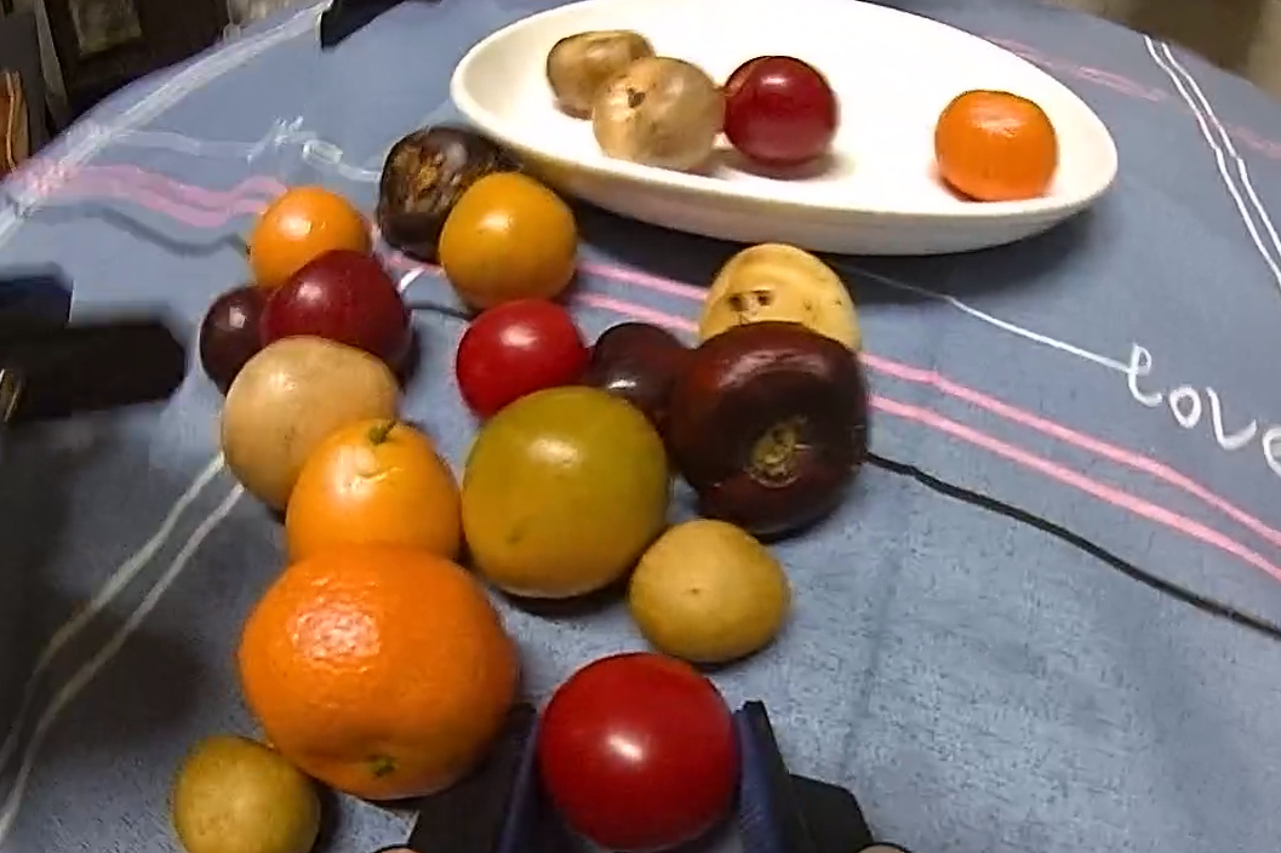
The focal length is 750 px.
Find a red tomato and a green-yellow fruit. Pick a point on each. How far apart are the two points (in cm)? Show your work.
Red tomato: pixel (636, 739), depth ≈ 10.1 cm
Green-yellow fruit: pixel (710, 596), depth ≈ 12.5 cm
Offset in the image plane ≈ 2.2 cm
Depth offset = 12.5 − 10.1 = 2.4 cm
Total distance = √(offset in the image plane² + depth offset²) = √(2.2² + 2.4²) = 3.3 cm
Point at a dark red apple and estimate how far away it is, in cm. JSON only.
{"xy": [784, 115], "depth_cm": 21.0}
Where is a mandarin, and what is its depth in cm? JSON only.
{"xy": [373, 657], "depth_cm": 9.8}
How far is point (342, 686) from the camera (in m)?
0.097
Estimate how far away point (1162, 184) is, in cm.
23.9
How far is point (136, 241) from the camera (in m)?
0.243
